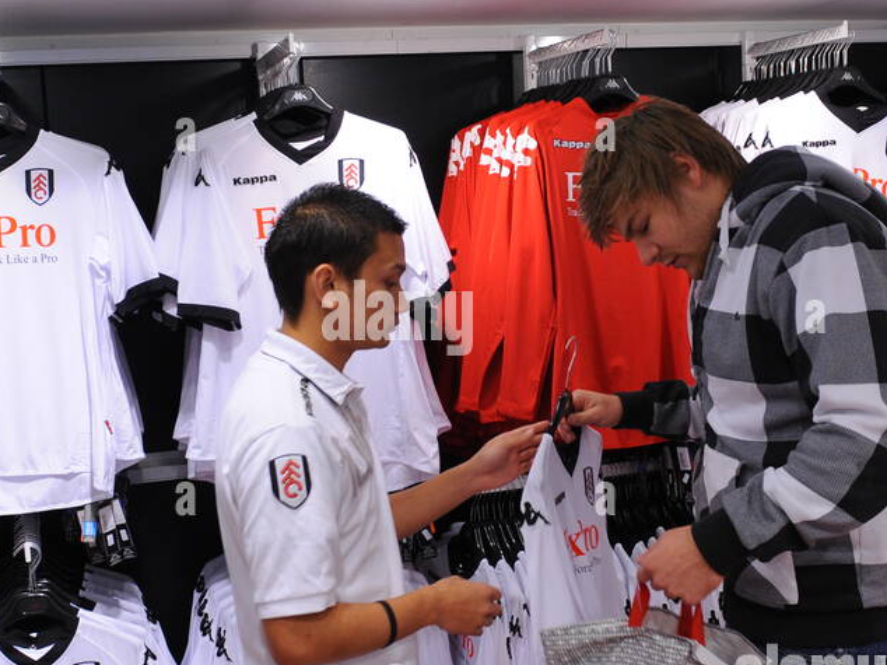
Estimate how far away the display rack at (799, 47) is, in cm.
372.5
